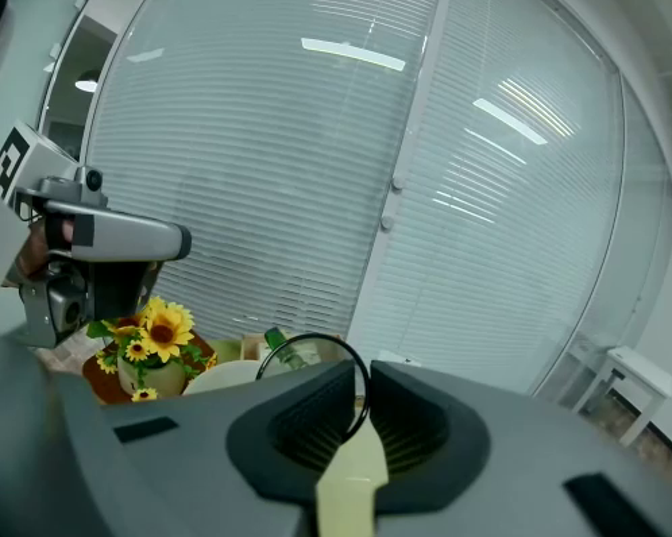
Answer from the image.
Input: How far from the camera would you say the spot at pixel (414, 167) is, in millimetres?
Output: 429 millimetres
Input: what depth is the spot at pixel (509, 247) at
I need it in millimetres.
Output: 475 millimetres
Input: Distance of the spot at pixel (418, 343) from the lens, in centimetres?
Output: 59.2 centimetres
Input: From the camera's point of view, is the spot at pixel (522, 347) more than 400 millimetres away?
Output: yes
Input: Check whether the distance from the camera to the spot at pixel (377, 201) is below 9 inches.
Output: no
